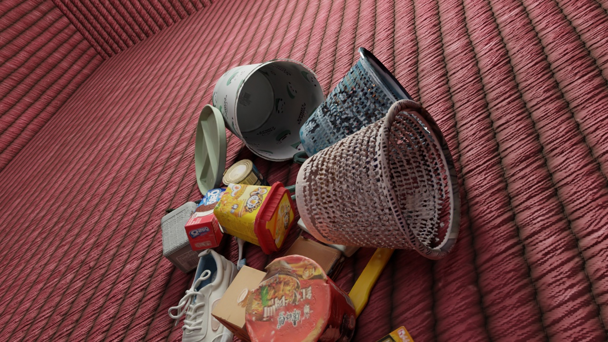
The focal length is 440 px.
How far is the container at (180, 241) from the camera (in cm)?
93.6
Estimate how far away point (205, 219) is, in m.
0.884
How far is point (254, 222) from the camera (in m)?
0.779
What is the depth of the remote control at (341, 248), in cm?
79.2
